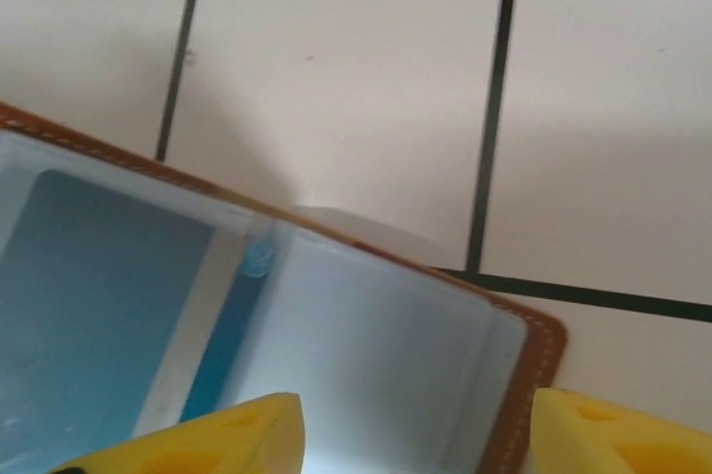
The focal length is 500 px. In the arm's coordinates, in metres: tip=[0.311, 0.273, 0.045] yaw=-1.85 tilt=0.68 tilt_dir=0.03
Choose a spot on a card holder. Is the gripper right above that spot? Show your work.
Card holder: at (371, 363)
Where the gripper would land: (446, 393)
Gap right in the image ≈ -0.018 m
Gap up in the image ≈ 0.007 m
Image right, in the arm's axes = (cos(yaw), sin(yaw)) = (cos(-1.85), sin(-1.85)) = (-0.276, -0.961)
Image up, in the arm's axes = (-sin(yaw), cos(yaw)) = (0.961, -0.276)
Move = gap right × image right + gap up × image up = -0.018 × (-0.276, -0.961) + 0.007 × (0.961, -0.276) = (0.012, 0.015) m
New position = tip + move = (0.311, 0.273) + (0.012, 0.015) = (0.323, 0.288) m
Distance to move = √(0.012² + 0.015²) = 0.019 m
Lined up (within 0.02 m)? 0.019 < 0.02, so yes
